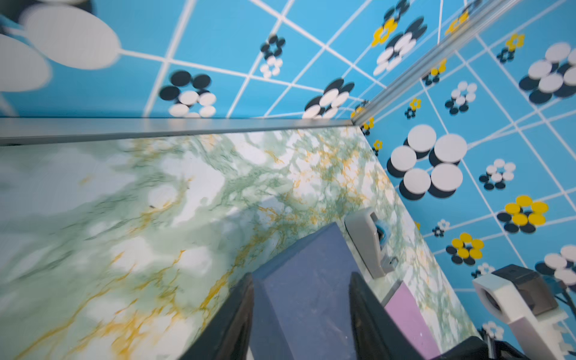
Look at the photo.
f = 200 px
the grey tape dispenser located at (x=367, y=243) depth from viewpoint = 37.5 centimeters
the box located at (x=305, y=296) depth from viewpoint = 19.3 centimeters
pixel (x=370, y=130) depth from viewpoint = 71.9 centimeters
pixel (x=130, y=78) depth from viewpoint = 22.0 centimeters
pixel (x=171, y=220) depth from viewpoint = 21.6 centimeters
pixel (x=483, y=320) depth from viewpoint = 59.6 centimeters
